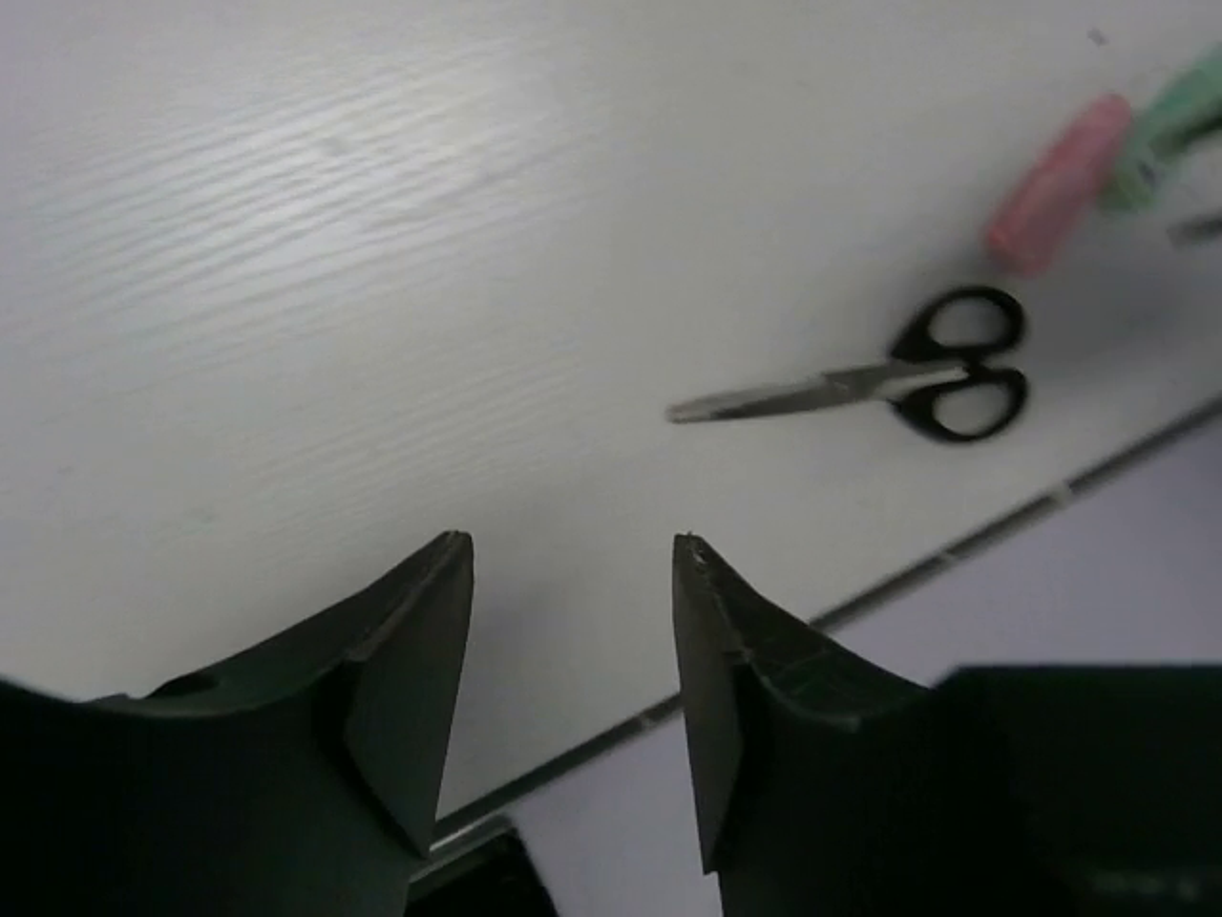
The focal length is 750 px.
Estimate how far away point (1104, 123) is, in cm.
30.4
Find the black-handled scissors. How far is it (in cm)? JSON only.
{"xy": [917, 379], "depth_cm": 30.0}
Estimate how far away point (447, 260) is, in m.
0.245
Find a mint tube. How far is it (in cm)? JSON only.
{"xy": [1175, 125], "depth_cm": 31.5}
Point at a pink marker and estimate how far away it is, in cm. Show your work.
Position in the image: (1056, 182)
Opposite edges: (1002, 265), (1120, 98)
Size in the image = √((1120 - 1002)² + (265 - 98)²) = 204 px
Real size ≈ 8.5 cm
Distance from the camera = focal length × real size / size in the image = 750 × 8.5 / 204 = 31.2 cm
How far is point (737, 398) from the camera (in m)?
0.282
